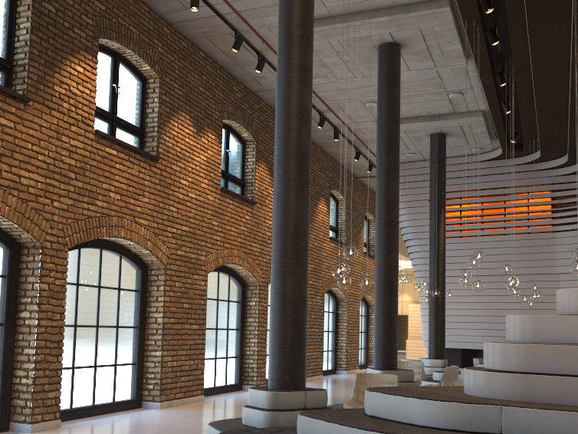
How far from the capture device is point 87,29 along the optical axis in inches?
357

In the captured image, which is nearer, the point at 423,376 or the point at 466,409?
the point at 466,409

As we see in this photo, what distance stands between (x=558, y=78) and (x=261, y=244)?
637 cm

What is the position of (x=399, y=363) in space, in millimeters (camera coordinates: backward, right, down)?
(-12758, 2100, 2787)

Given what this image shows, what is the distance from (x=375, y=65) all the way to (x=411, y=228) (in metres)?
8.07

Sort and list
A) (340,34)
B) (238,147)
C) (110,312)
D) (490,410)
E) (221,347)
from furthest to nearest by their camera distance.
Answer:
(238,147)
(221,347)
(340,34)
(110,312)
(490,410)

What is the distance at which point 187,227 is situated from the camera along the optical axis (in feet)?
37.2

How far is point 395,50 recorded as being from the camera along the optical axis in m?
11.4

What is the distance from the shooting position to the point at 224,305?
13.4m

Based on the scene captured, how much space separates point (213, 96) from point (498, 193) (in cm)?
932

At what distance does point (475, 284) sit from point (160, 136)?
5280 mm

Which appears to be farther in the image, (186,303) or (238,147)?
(238,147)

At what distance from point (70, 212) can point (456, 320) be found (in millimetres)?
12868

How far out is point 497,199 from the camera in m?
18.4

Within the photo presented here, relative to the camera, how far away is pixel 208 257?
472 inches

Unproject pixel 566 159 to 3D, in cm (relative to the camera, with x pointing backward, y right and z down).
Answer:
(-1709, 679, -140)

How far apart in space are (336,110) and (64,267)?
8454mm

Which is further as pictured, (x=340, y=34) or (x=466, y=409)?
(x=340, y=34)

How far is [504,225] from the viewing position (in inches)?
714

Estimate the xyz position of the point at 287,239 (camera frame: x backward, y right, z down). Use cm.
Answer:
(-668, -2, 23)

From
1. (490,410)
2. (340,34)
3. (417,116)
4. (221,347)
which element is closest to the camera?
(490,410)

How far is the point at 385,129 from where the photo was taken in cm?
1114

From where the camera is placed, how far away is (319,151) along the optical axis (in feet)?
59.6
